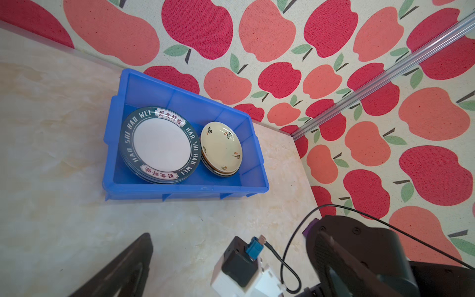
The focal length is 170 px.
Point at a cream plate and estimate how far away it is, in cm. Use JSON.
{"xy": [221, 147], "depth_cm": 51.0}
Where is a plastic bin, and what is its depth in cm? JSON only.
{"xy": [142, 91], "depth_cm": 38.2}
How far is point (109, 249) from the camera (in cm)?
27.7
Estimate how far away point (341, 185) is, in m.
0.750
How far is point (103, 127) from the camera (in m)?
0.356
